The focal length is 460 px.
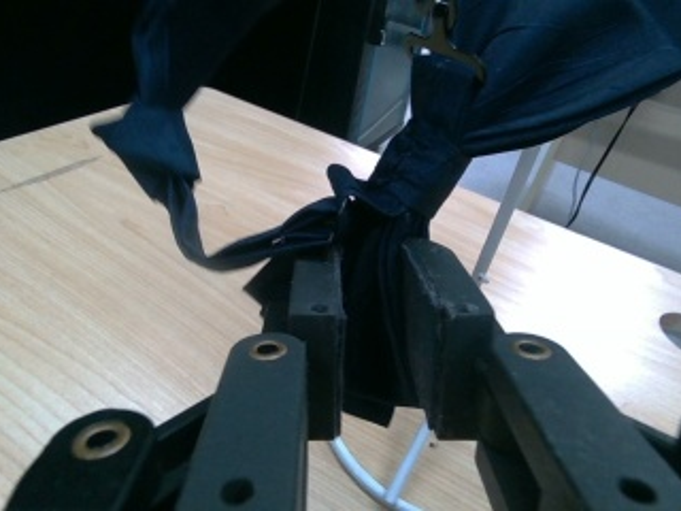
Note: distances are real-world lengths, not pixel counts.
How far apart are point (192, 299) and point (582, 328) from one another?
0.26 m

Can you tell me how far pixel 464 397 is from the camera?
0.08m

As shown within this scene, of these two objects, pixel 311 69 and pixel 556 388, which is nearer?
pixel 556 388

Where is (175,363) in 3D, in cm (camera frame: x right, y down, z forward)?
(-8.8, 5.7, 24.5)

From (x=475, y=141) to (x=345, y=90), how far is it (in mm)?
1378

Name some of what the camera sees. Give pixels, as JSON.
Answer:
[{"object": "dark bow tie", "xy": [396, 182]}]

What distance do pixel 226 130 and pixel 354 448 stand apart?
35.3 centimetres

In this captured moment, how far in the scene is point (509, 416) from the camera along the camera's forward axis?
66 mm

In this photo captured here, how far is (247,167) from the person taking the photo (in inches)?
16.54

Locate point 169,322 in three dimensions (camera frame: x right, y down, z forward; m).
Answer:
(-0.099, 0.039, 0.265)

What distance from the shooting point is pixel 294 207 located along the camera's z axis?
38.0 cm

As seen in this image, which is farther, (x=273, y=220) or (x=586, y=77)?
(x=273, y=220)

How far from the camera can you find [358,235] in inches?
4.43

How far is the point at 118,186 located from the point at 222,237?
0.343 feet

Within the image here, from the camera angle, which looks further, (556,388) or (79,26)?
(79,26)

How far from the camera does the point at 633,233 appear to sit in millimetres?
1801

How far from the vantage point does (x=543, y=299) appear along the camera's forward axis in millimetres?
336

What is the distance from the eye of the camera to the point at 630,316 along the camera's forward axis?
1.104 ft
